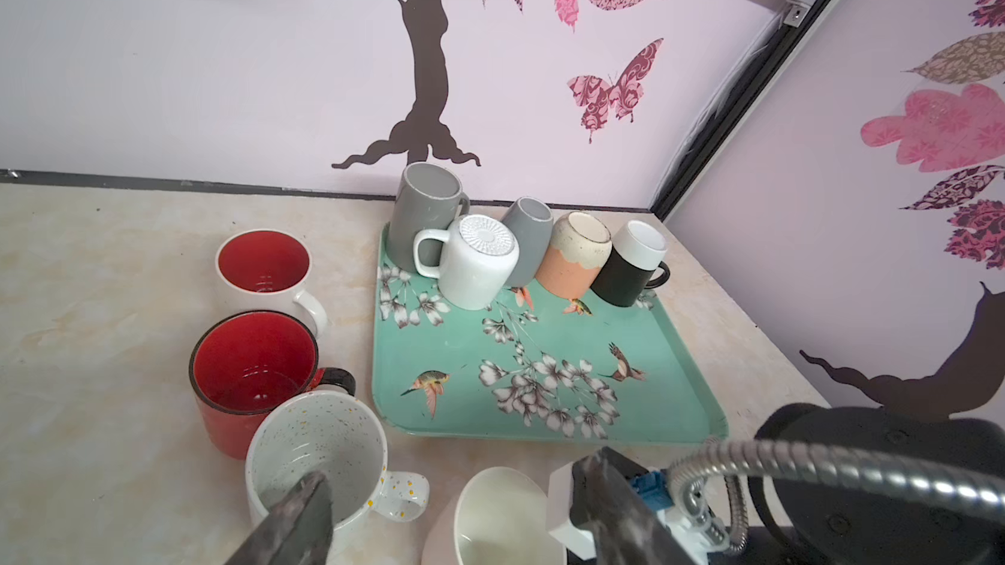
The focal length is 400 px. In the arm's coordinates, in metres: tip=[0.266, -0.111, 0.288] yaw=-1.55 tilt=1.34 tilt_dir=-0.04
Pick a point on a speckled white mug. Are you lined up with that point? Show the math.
Speckled white mug: at (323, 431)
Where the gripper would land, going straight down: below the image
Offset right in the image: about -0.047 m
Offset up in the image: about 0.127 m
Image right, in the arm's axes = (cos(yaw), sin(yaw)) = (cos(-1.55), sin(-1.55)) = (0.021, -1.000)
Image up, in the arm's axes = (-sin(yaw), cos(yaw)) = (1.000, 0.021)
Move = offset right * image right + offset up * image up = -0.047 * (0.021, -1.000) + 0.127 * (1.000, 0.021) = (0.126, 0.050) m
New position = tip + move = (0.266, -0.111) + (0.126, 0.050) = (0.392, -0.061) m
Distance to move = sqrt(0.126^2 + 0.050^2) = 0.136 m
Lined up (within 0.02 m)? 0.136 >= 0.02, so no
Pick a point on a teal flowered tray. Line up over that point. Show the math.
Teal flowered tray: at (547, 366)
Where the gripper would land, going straight down: below the image
Offset right in the image: about 0.192 m
Offset up in the image: about 0.267 m
Image right, in the arm's axes = (cos(yaw), sin(yaw)) = (cos(-1.55), sin(-1.55)) = (0.021, -1.000)
Image up, in the arm's axes = (-sin(yaw), cos(yaw)) = (1.000, 0.021)
Move = offset right * image right + offset up * image up = 0.192 * (0.021, -1.000) + 0.267 * (1.000, 0.021) = (0.271, -0.186) m
New position = tip + move = (0.266, -0.111) + (0.271, -0.186) = (0.537, -0.297) m
Distance to move = sqrt(0.271^2 + (-0.186)^2) = 0.329 m
Lined up before the move (within 0.02 m)? 0.329 >= 0.02, so no
